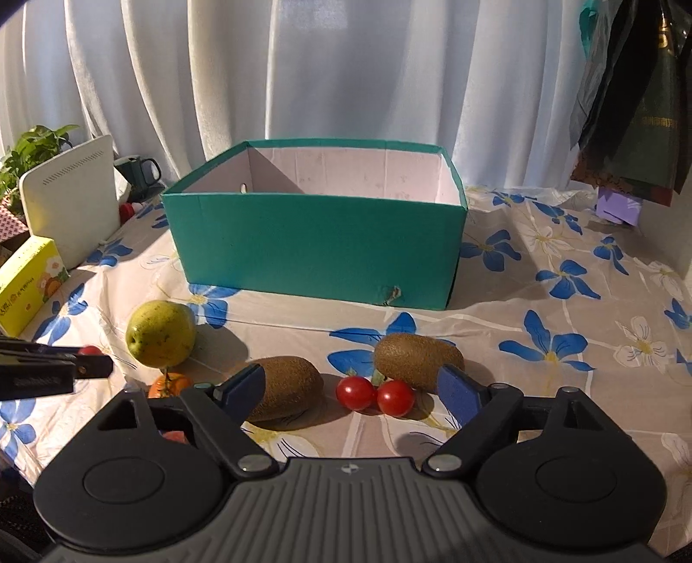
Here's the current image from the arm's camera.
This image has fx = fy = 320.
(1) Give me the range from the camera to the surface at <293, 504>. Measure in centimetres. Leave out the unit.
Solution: 4.5
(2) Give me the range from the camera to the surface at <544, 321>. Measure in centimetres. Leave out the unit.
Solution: 28.7
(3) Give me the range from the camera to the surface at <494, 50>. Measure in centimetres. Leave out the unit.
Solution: 38.8
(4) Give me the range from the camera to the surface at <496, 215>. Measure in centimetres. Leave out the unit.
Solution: 46.2
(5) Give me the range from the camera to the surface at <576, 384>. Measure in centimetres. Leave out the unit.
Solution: 22.5
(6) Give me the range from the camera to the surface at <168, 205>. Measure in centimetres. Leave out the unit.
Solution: 27.4
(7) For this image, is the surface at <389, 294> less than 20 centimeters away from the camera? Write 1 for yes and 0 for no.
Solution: 0
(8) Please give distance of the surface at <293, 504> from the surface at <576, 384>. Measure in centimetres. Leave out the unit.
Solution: 27.9
